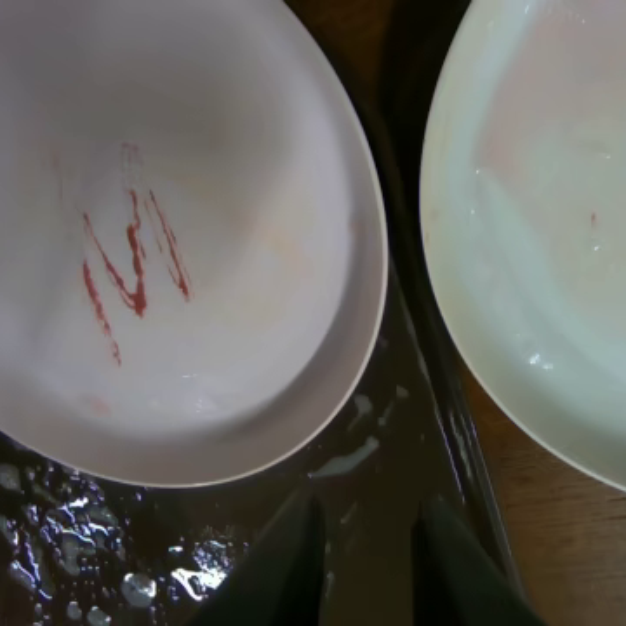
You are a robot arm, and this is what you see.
1. Along the gripper's pointing direction, how far is the fingertip plane from the white plate at (77, 145), in cm? Roughly is fine. Number only.
12
2. image from the wrist: is it up or down to get on the white plate at (77, 145)
up
3. Relative to the hand, does the white plate at (77, 145) fall on the left or right?
left
